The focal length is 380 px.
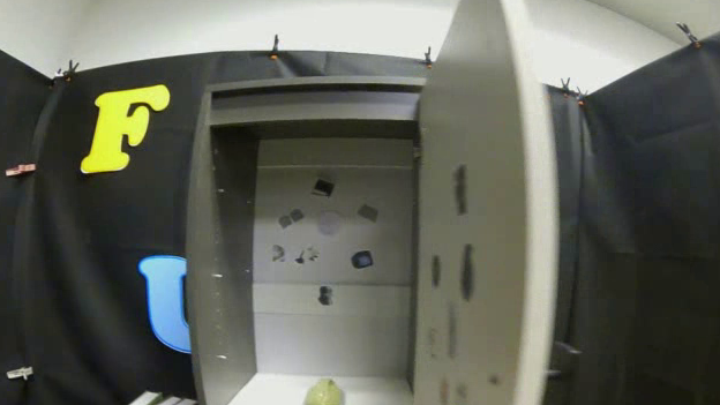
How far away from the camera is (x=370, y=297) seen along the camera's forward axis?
2.651 feet

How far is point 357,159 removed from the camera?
873 mm

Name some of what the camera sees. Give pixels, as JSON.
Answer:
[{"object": "cabinet door", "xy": [486, 299]}]

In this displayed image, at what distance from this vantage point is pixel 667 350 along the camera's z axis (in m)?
0.597

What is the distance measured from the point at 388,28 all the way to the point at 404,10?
11.7cm

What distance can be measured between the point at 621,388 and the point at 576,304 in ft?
1.014

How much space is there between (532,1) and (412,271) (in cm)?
125.4

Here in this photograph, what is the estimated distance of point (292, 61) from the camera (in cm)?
102.1

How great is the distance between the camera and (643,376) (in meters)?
0.637

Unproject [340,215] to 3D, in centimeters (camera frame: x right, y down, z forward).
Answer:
(-4.3, 3.2, 84.9)

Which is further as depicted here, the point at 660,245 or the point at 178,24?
the point at 178,24

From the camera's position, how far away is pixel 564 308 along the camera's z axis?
2.990ft

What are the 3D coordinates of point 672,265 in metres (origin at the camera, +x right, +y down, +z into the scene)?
(0.730, 0.130, 0.655)

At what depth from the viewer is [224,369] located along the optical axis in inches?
23.16

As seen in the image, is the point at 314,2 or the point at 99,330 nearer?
the point at 99,330

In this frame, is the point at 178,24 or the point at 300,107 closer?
the point at 300,107

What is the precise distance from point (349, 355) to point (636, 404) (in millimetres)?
757

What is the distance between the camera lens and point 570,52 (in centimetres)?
109.8
